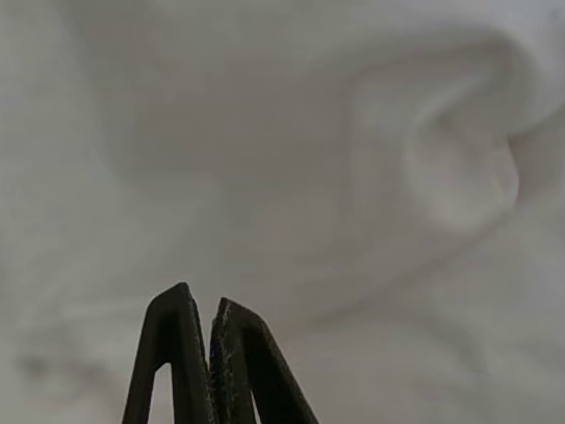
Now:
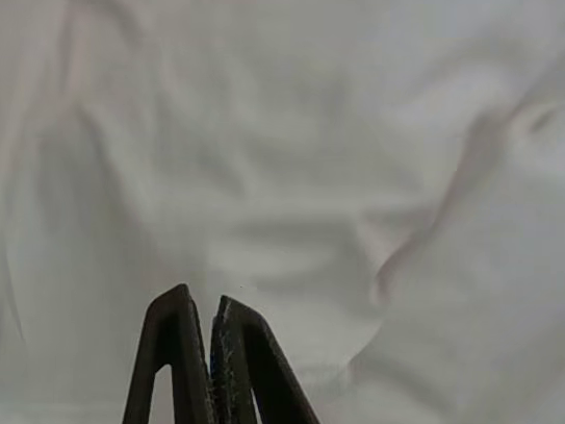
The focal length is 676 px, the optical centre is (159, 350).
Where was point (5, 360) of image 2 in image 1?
out of view
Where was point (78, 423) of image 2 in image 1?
[65, 364]
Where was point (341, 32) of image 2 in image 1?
out of view
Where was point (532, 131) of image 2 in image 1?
out of view
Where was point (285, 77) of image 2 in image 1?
out of view
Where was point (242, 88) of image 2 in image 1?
out of view
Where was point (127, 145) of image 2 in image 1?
out of view
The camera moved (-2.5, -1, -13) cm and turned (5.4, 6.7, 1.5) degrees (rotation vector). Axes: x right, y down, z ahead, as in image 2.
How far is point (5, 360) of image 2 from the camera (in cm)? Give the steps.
In image 1: out of view, so can't triangulate
Depth ≈ 44.8 cm
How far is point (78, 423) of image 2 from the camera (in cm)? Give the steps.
In image 1: (65, 364)
Lens distortion: small
With the camera's turn undone = (65, 364) rotated by (-5.4, -6.7, -1.5) degrees = (-17, 433)
Shift in x = -17 - 78 = -95 px
Pixels from centre = -17 - 159 = -176 px
Depth = (focal length * move right - pixels from centre * move ahead) / shift = (676 * (-2.5) - (-176) * (-13)) / (-95) = (-1690 - 2288) / (-95) = -3978 / (-95) = 41.9 cm
